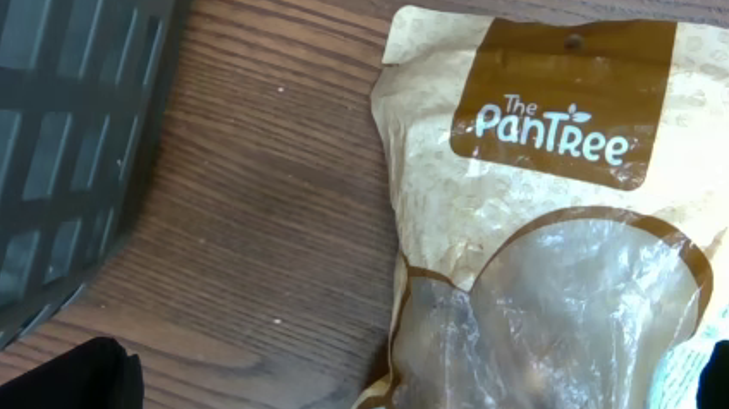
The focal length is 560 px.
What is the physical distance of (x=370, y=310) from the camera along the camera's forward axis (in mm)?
257

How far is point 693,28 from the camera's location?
0.617ft

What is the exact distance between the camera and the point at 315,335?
262 mm

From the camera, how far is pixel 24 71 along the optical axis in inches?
5.48

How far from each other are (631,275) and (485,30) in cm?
11.3

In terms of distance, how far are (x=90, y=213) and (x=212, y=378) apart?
0.11 metres

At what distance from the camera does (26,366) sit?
0.933 feet

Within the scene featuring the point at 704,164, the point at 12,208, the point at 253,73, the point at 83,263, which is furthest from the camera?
the point at 253,73

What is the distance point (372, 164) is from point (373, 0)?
7.2 cm

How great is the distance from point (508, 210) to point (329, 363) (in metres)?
0.12

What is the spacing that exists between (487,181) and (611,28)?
2.97 inches

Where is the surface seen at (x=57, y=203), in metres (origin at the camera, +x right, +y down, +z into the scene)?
(-0.093, 0.000, 0.175)

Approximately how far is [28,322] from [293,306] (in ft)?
0.35

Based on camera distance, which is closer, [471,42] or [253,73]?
[471,42]

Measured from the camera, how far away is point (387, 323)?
0.842 ft

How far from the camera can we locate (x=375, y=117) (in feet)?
0.77

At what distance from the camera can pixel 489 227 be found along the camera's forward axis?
20.0 centimetres

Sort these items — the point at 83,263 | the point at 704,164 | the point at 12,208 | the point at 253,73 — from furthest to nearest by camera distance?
the point at 253,73, the point at 83,263, the point at 704,164, the point at 12,208

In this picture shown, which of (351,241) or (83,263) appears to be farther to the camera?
(351,241)

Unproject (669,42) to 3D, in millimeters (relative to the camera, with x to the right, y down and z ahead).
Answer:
(109, -58, 188)

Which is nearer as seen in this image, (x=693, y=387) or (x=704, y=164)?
(x=704, y=164)

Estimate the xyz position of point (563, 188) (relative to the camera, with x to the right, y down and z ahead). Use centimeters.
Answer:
(7.1, -0.6, 19.5)

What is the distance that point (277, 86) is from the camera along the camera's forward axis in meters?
0.25
